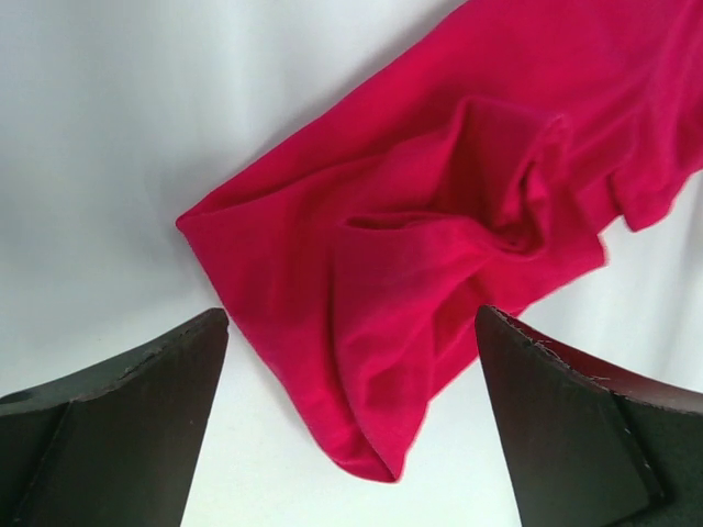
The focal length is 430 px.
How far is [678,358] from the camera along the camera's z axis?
0.468 metres

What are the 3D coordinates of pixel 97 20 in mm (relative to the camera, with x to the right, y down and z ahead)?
(-77, -73, 127)

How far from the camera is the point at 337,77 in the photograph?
17.1 centimetres

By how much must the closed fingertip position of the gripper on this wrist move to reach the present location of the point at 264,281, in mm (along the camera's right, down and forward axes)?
(-33, -12, 17)

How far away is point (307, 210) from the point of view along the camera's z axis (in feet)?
0.539

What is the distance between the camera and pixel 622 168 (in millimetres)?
268

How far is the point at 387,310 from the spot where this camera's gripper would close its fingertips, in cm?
2.9

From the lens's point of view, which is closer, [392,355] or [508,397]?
[508,397]

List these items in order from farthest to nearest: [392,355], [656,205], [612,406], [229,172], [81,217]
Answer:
[656,205]
[392,355]
[229,172]
[81,217]
[612,406]

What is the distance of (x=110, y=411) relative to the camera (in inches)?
3.10

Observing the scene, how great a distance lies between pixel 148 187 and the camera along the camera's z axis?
0.480ft

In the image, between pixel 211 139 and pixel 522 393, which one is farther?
pixel 211 139

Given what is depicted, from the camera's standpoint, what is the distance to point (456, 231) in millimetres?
174

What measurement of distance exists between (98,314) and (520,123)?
6.74 inches

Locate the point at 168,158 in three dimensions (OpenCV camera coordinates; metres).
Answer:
(-0.064, -0.037, 0.147)

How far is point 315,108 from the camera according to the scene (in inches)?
6.68

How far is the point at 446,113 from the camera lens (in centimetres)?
18.4

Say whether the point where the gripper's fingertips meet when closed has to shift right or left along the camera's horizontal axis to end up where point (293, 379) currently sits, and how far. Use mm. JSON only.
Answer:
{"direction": "left", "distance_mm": 24}

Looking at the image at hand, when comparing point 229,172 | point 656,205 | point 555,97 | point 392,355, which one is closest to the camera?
point 229,172

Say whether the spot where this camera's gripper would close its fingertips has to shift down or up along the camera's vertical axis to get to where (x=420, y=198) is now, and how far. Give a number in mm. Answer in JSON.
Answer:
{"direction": "up", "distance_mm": 46}

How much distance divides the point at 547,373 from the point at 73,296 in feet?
0.483

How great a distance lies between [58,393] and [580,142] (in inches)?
10.00

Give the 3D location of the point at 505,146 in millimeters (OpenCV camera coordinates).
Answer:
(59, -47, 168)

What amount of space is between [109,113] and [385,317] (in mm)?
121

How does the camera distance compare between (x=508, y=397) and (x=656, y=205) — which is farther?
(x=656, y=205)

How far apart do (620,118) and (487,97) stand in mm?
105

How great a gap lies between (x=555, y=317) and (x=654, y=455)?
26.4 cm
